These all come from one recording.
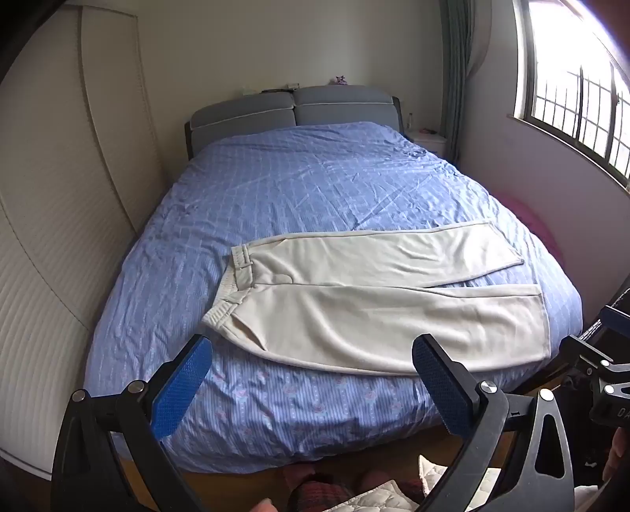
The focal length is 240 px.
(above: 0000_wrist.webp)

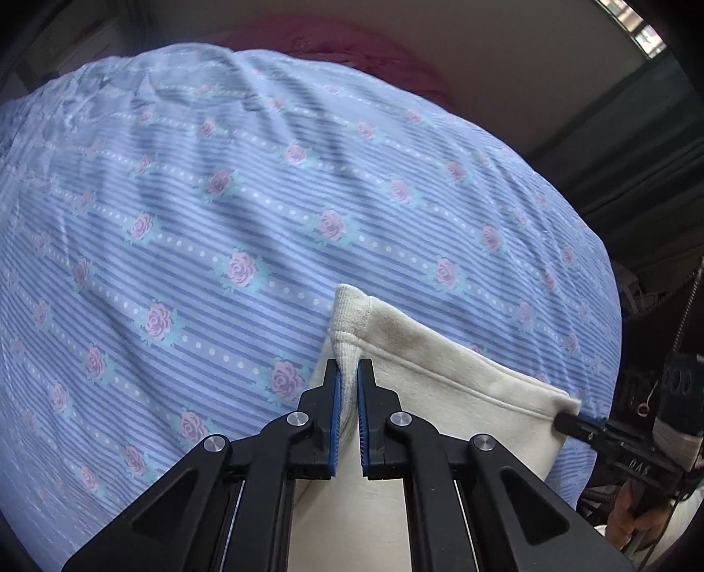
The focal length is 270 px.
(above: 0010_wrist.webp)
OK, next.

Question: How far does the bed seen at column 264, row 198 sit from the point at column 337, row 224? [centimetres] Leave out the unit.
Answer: 6.0

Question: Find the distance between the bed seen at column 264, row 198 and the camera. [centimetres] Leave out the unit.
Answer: 19.1

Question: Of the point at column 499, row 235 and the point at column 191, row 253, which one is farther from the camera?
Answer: point at column 499, row 235

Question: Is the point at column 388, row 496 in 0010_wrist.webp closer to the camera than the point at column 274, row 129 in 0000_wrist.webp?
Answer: yes

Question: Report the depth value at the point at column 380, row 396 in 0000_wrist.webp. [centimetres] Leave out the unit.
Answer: 42.1

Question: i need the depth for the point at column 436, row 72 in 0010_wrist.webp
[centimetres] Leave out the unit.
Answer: 70.8

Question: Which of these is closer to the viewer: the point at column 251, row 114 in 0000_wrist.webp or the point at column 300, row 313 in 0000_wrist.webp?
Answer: point at column 300, row 313 in 0000_wrist.webp

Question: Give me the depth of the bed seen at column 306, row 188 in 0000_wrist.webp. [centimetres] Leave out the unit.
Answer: 97.5

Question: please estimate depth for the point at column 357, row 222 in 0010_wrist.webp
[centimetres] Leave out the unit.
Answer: 20.1

